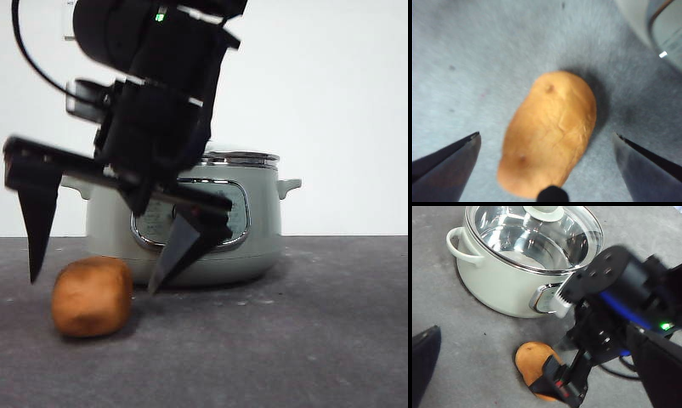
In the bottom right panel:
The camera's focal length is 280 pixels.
**How far past the fingertips, in the pointing direction, is the lid at column 536, row 221?
1: 22.1 inches 2: 13.0 inches**
2

